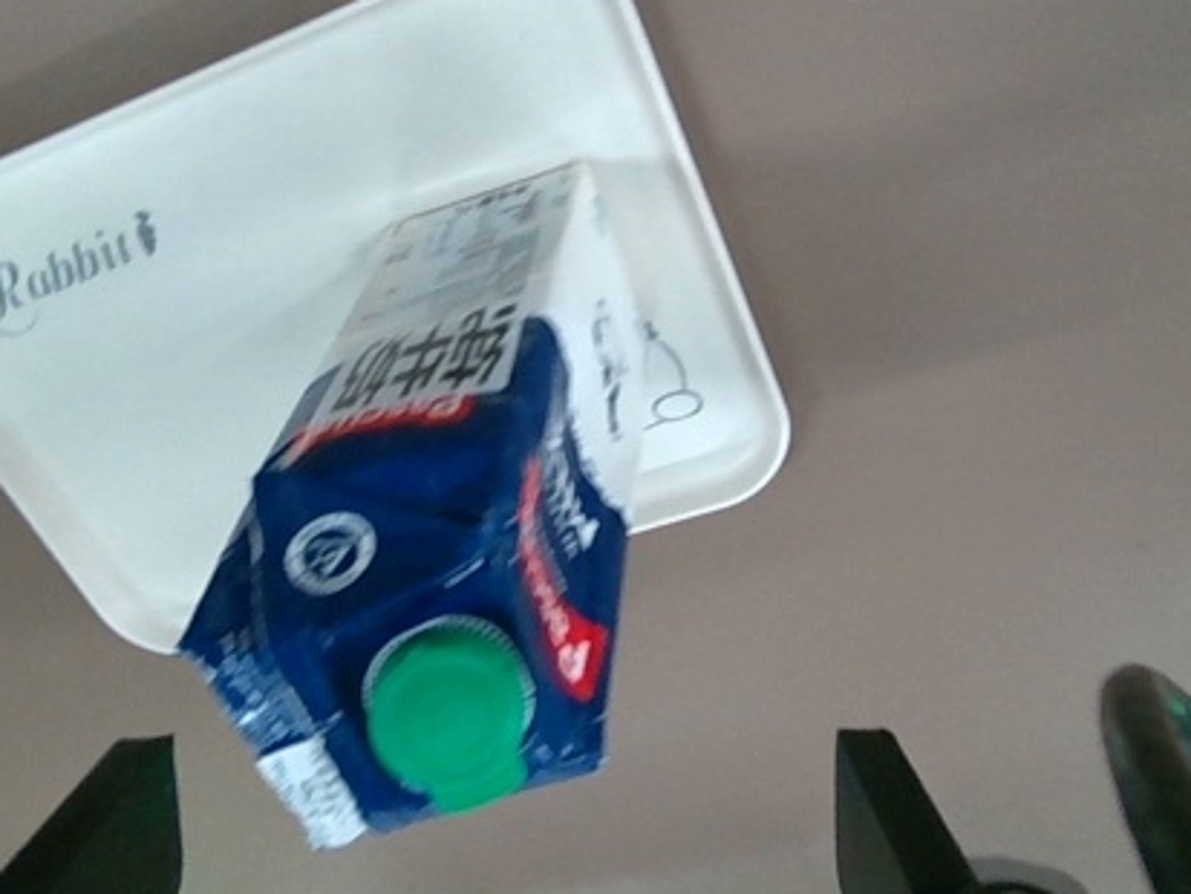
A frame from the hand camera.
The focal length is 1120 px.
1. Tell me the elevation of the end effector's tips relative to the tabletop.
The drop is 243 millimeters.
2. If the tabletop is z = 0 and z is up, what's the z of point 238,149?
It's 0 millimeters up.
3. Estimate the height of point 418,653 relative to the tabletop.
Its height is 200 millimeters.
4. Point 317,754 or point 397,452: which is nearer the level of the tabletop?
It's point 397,452.
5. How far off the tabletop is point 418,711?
It's 205 millimeters up.
